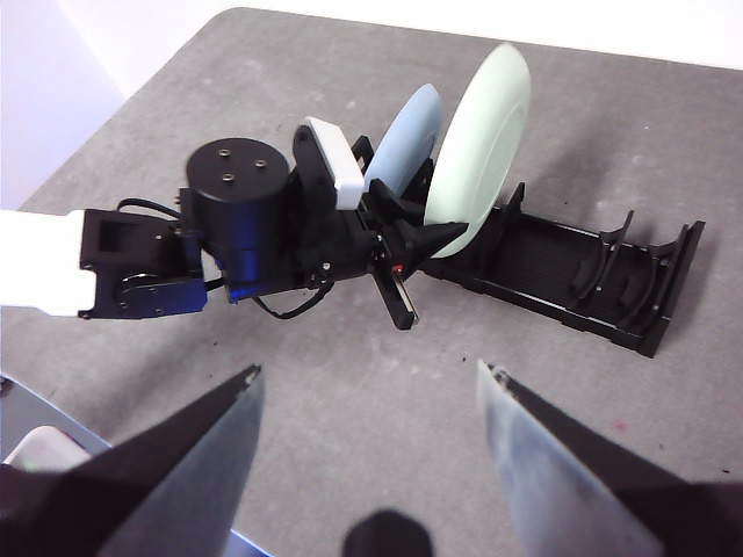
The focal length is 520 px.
- Identify whether the green plate @ <478, 132> is left or right of the gripper in the image.
= right
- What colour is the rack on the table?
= The rack is black.
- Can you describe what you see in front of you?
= A black robot arm with a gripper is reaching in from the left towards a pale green plate standing in a black rack. A light blue plate stands behind it, and the right part of the rack is empty. Everything is on a grey surface, with the tips of my own gripper showing at the bottom.
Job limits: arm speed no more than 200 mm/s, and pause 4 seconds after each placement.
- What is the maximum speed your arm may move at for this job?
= My arm may move at no more than 200 mm/s.
- What forward distance along the gripper's pointing direction separates the fingertips from the green plate @ <478, 132>? Give it in meters. Just the number.
= 0.282
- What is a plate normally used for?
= Serving food.
